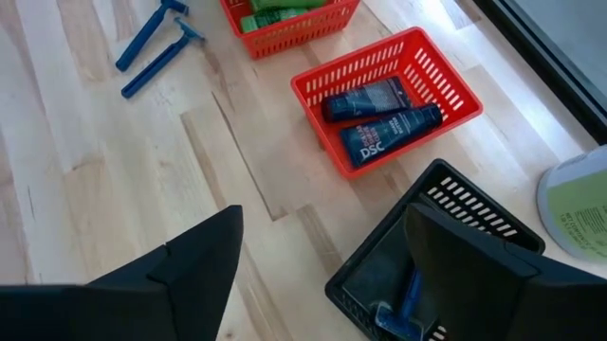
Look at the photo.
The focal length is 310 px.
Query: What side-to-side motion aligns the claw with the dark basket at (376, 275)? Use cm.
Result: 6 to the right
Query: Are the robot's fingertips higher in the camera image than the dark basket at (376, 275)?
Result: yes
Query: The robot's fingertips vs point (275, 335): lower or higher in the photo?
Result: higher
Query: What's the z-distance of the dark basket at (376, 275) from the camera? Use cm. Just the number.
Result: 29
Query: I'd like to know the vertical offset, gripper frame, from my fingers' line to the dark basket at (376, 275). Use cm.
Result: 14 down
